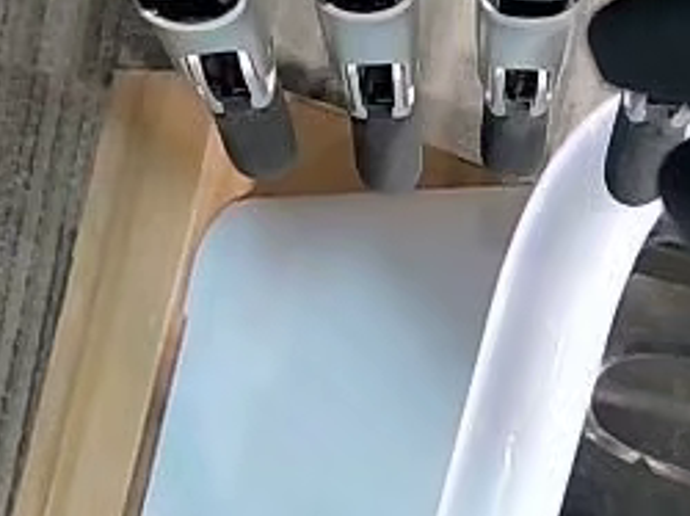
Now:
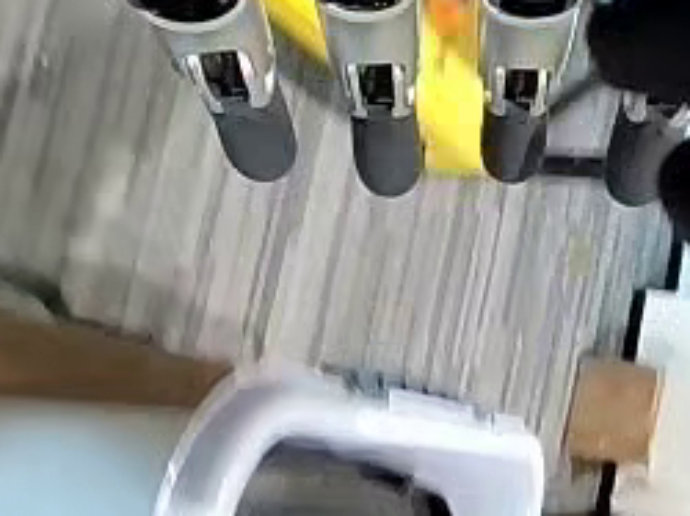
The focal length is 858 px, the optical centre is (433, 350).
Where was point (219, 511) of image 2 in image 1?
[601, 277]
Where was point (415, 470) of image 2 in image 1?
out of view
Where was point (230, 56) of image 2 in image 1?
on the gripper
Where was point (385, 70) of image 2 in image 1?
on the gripper
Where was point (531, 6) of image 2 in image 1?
on the gripper
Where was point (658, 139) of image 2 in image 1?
on the gripper
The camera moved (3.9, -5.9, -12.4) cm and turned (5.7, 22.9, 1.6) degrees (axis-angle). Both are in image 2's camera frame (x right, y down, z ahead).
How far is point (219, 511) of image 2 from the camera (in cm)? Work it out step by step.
Same point in image 1: (601, 277)
Lens distortion: small
Without the rotation = (601, 277) rotated by (-5.7, -22.9, -1.6) degrees = (252, 364)
Parallax in y = 364 − 511 = -147 px
Pixels from centre = 364 − 350 = 14 px
Depth = (focal length × move down − pixels from centre × move ahead) / parallax = (858 × (-5.9) − 14 × (-12.4)) / (-147) = (-5062.2 − (-173.6)) / (-147) = -4888.6 / (-147) = 33.3 cm
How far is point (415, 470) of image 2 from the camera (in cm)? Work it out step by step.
Same point in image 1: out of view, so can't triangulate
Estimated depth ≈ 54.9 cm
